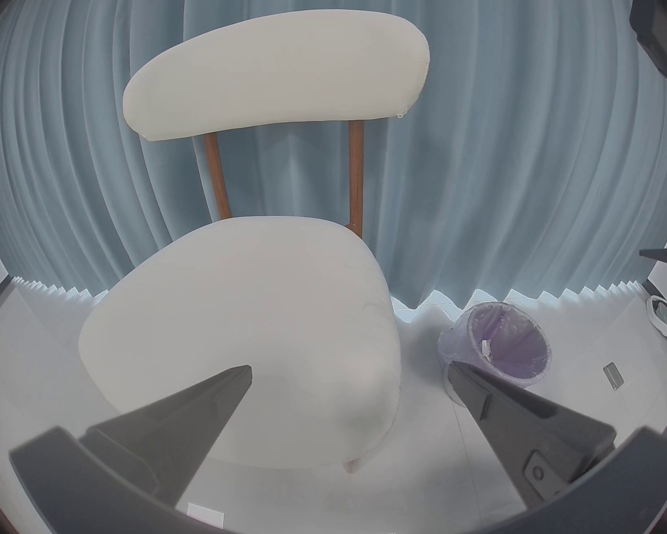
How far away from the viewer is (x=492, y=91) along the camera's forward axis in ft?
1.13

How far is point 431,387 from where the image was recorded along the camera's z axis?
0.54 metres

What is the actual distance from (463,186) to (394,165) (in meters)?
0.22

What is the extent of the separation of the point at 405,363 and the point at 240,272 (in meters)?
0.56

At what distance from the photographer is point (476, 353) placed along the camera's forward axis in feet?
1.23

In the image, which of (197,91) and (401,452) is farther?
(401,452)

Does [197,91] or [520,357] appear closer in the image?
[197,91]

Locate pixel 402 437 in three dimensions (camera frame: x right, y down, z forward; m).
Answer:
(0.182, 0.469, 0.471)

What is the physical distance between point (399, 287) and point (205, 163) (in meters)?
0.68

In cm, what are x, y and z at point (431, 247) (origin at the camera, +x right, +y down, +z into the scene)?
(28.2, -5.7, 57.1)

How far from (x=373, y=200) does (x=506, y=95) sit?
0.46 meters

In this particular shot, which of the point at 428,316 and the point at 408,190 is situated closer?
the point at 408,190

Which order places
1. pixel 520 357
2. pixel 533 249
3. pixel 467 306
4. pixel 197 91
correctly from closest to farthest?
pixel 197 91, pixel 520 357, pixel 533 249, pixel 467 306

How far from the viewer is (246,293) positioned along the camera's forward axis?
258mm

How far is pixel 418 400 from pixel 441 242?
475mm

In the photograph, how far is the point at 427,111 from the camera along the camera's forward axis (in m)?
0.39

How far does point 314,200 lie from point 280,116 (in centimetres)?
23.8

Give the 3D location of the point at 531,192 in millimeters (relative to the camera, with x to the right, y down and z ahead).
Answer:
(631, -238, 494)

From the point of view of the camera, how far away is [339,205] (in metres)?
0.53

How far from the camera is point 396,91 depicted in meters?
0.21

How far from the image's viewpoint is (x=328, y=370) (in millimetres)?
183

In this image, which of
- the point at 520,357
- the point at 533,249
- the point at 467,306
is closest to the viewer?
the point at 520,357

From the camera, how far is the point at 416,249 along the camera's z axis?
0.61 metres
